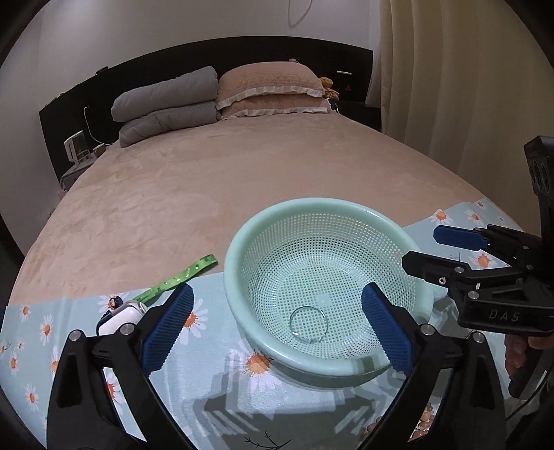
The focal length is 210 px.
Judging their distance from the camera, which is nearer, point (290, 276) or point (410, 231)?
point (290, 276)

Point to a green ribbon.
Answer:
(180,277)

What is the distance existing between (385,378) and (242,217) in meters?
0.318

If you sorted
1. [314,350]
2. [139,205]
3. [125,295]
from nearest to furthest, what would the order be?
[314,350], [125,295], [139,205]

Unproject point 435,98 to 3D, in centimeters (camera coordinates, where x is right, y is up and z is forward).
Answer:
(100.5, 80.2, 87.5)

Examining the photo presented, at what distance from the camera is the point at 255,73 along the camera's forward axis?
40.30 inches

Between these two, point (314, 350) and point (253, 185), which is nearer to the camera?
point (314, 350)

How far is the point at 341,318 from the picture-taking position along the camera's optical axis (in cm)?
22.0

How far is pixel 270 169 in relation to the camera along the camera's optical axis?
0.513 meters

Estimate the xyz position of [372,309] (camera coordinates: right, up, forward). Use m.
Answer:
(0.049, -0.043, 0.096)

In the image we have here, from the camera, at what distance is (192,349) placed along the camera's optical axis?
18.8 centimetres

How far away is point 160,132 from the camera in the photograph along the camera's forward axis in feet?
3.218

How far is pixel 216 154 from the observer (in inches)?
24.38

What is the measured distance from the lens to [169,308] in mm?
84

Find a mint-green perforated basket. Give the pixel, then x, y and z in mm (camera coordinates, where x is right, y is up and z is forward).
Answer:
(242, 249), at (-33, -24, 207)

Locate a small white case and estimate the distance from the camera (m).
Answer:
(119,317), 0.185 m

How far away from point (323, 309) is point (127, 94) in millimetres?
1349

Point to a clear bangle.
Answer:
(308, 325)

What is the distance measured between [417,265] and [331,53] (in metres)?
1.850

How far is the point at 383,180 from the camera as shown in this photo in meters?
0.471

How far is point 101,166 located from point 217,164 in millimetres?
656

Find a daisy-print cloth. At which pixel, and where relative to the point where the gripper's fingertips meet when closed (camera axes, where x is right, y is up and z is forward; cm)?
(215, 374), offset (-6.1, -11.5, 3.9)
